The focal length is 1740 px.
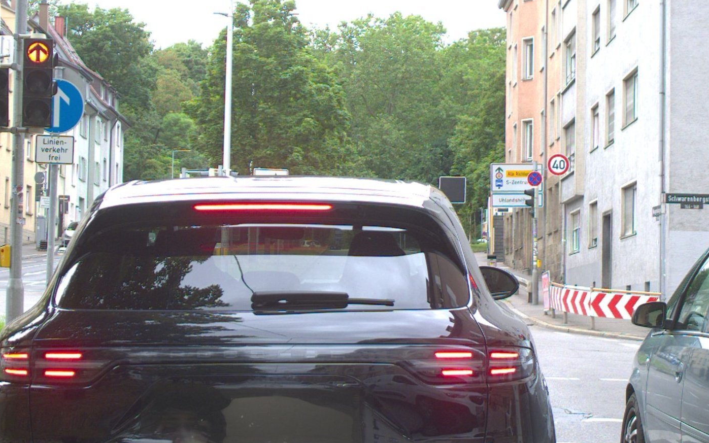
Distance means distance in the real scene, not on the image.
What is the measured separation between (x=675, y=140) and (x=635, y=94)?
6.74 metres

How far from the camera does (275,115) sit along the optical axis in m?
62.8

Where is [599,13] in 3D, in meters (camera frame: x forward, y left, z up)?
(49.03, -6.91, 5.82)

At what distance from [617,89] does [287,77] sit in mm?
19065

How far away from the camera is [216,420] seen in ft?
16.9

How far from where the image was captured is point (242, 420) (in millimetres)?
5162

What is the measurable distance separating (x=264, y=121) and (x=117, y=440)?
184ft

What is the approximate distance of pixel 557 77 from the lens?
5943cm

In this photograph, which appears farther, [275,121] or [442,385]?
[275,121]

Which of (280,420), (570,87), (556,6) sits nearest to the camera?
(280,420)

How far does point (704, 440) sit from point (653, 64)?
32554mm

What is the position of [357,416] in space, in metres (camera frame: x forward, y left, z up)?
(5.14, -0.01, -0.57)

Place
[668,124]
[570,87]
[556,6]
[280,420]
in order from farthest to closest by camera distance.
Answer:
[556,6]
[570,87]
[668,124]
[280,420]

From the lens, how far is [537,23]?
6505cm

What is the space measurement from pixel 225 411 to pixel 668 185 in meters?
32.8

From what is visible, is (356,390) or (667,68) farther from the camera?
(667,68)

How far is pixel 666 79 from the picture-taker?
3818cm

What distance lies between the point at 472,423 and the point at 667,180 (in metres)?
32.6

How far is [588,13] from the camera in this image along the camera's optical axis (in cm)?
5082

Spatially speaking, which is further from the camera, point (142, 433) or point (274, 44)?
point (274, 44)

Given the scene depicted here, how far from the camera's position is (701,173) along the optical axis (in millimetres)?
36509

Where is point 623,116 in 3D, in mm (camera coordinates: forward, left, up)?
(44199, -6828, 2644)

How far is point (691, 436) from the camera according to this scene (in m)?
8.58
